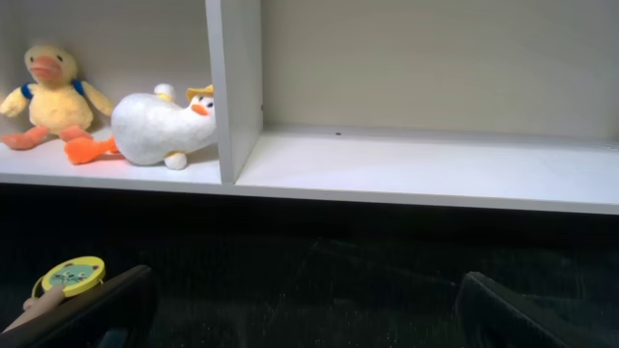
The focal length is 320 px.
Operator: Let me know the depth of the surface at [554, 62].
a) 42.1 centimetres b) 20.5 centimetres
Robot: a
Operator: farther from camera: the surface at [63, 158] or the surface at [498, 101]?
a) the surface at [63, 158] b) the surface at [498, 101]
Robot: b
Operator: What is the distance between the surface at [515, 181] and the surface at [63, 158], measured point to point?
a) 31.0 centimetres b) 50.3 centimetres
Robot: b
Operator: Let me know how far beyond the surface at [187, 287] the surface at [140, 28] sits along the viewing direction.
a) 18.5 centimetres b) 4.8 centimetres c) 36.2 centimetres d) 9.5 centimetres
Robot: d
